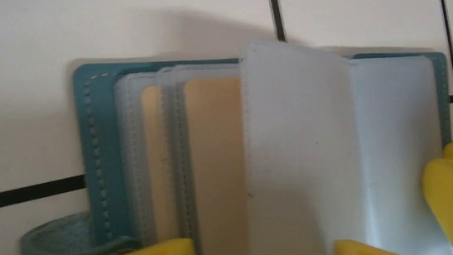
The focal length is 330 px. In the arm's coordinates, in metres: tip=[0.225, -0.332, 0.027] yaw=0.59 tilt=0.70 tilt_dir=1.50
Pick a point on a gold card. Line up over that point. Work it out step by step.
Gold card: at (214, 175)
Going straight down, the gripper lands at: (262, 253)
Offset right in the picture ≈ -0.013 m
Offset up in the picture ≈ 0.023 m
Picture right, in the arm's axes = (cos(yaw), sin(yaw)) = (cos(0.59), sin(0.59)) = (0.831, 0.556)
Picture up, in the arm's axes = (-sin(yaw), cos(yaw)) = (-0.556, 0.831)
Move = offset right × picture right + offset up × picture up = -0.013 × (0.831, 0.556) + 0.023 × (-0.556, 0.831) = (-0.024, 0.012) m
Goal = tip + move = (0.225, -0.332) + (-0.024, 0.012) = (0.201, -0.320) m
Distance to move = √((-0.024)² + 0.012²) = 0.027 m
Lined up before the move (within 0.02 m)? 0.027 ≥ 0.02, so no
